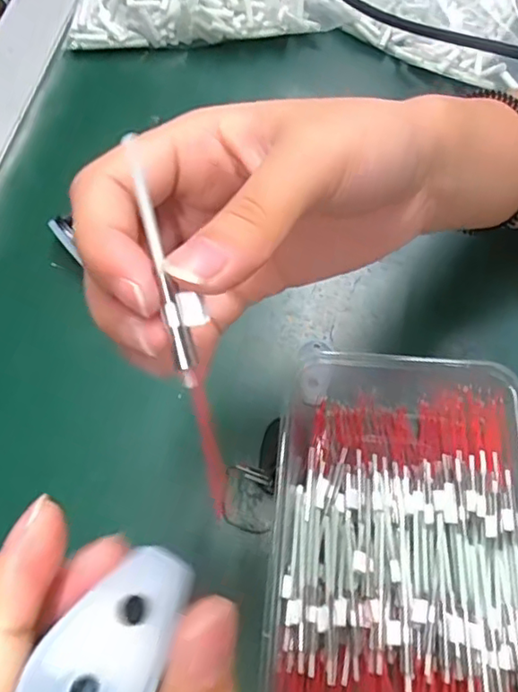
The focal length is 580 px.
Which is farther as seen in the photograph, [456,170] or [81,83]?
[81,83]

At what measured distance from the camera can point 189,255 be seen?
0.442ft

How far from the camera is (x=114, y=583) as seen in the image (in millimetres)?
126

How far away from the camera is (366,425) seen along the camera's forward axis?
0.317m

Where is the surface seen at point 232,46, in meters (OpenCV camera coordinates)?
(-0.019, -0.218, 0.397)

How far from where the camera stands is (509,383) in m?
0.264

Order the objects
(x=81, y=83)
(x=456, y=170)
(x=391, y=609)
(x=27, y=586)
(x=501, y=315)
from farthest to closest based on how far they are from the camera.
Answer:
(x=81, y=83)
(x=501, y=315)
(x=391, y=609)
(x=456, y=170)
(x=27, y=586)

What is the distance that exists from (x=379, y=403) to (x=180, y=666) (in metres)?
0.213

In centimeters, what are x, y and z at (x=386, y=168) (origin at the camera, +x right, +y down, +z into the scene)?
(3.6, -5.0, 15.4)

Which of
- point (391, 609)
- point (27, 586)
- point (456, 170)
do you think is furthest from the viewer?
point (391, 609)

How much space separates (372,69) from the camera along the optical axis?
15.61 inches

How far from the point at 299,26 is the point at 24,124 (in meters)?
0.200

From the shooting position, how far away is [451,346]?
1.094 feet

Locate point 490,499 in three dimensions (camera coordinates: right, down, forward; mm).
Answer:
(101, 65, 255)

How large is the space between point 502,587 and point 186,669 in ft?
0.574

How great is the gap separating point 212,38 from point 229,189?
28.4cm

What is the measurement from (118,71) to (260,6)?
0.111 metres

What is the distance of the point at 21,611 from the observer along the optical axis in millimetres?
116

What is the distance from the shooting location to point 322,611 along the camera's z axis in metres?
0.256

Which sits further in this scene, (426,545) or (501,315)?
(501,315)

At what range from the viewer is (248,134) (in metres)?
0.159

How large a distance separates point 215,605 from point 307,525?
0.151 meters

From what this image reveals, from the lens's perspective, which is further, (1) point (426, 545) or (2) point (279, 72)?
(2) point (279, 72)
